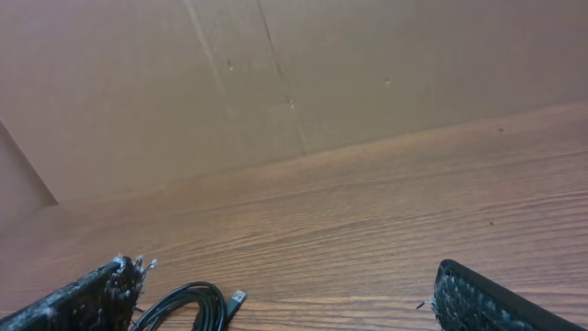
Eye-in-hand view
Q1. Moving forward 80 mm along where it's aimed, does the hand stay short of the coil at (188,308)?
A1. Yep.

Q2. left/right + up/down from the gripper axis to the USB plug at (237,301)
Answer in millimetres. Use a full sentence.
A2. For the TCP to aim directly at the USB plug at (237,301), the required in-plane correction is 63 mm left and 212 mm down.

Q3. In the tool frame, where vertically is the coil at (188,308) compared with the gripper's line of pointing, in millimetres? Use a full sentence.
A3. Relative to where the jaws point in the wrist view, the coil at (188,308) is 236 mm down.

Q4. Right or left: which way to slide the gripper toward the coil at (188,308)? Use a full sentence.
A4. Compared with the jaws, the coil at (188,308) is off to the left.

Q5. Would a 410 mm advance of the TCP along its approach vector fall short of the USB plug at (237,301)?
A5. Nope.

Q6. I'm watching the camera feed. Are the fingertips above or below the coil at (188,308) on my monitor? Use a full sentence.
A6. The fingertips appear above the coil at (188,308) in the picture.

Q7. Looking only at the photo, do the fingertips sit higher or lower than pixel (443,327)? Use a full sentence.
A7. The fingertips are higher in the photo.

